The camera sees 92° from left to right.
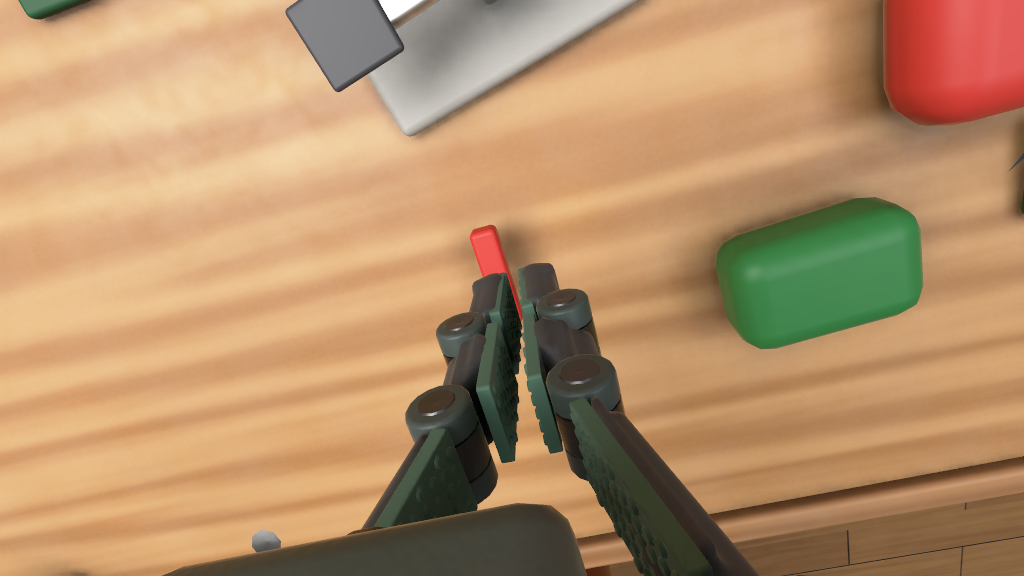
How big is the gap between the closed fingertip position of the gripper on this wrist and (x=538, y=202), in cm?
11.7

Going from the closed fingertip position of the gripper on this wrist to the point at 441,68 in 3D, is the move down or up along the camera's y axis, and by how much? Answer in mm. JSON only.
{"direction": "up", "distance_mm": 117}

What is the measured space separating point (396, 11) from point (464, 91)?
0.056m

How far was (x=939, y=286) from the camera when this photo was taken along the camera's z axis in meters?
0.284

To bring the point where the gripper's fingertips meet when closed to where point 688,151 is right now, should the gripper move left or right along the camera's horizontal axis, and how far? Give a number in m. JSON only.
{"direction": "right", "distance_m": 0.089}

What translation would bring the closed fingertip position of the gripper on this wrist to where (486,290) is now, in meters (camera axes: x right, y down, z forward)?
(-0.012, -0.010, -0.001)

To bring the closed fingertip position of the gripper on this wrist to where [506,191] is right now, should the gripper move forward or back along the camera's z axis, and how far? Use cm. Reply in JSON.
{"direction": "forward", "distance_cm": 9.8}

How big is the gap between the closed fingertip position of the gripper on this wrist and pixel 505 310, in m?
0.009

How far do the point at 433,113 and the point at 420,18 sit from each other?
0.137 ft

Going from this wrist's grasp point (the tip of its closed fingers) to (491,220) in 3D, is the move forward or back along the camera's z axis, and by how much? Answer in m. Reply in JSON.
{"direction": "forward", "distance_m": 0.105}

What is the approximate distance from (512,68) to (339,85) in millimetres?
83

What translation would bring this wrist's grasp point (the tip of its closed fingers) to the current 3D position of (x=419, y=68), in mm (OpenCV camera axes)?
(-47, -117, 67)

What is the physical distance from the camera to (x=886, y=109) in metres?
0.249

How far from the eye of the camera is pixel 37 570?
402 mm

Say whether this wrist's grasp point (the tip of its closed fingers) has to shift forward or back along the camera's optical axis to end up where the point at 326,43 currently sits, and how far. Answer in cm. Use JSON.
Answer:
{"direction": "forward", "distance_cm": 2.1}

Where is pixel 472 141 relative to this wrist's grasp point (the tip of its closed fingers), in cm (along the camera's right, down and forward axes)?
(-2.4, -8.8, 8.9)

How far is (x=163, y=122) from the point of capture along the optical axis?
262 mm

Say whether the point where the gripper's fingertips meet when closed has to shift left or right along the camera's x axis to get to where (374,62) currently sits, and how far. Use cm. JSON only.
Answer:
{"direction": "left", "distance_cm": 5.7}

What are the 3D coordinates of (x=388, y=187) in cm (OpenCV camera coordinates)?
(-6.7, -5.5, 27.1)

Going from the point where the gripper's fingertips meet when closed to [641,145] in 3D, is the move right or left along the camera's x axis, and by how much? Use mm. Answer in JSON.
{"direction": "right", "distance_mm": 65}
